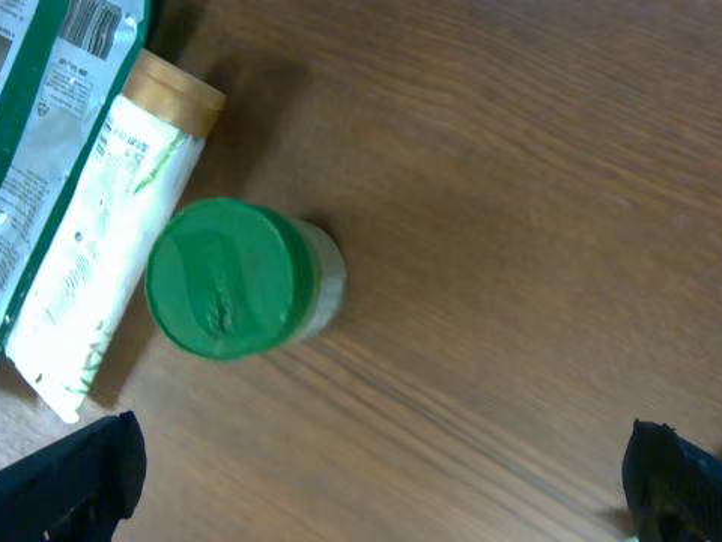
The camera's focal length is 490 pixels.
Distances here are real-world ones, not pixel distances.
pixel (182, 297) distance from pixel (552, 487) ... 203 mm
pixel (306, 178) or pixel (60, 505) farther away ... pixel (306, 178)
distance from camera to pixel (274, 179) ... 283 mm
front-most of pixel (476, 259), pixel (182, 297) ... pixel (182, 297)
